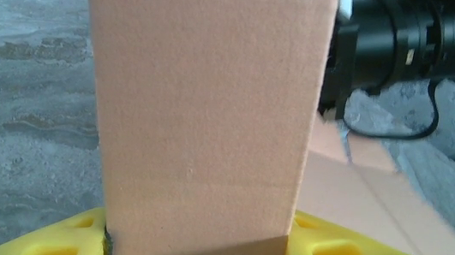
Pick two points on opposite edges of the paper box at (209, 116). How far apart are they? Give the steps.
Actual size ≈ 3.9 cm
Edges: (97, 120), (314, 114)
Size in pixels = sqrt((314 - 97)^2 + (120 - 114)^2) = 217 px
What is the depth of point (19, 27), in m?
0.368
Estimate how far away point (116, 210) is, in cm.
6.8
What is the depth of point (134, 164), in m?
0.065
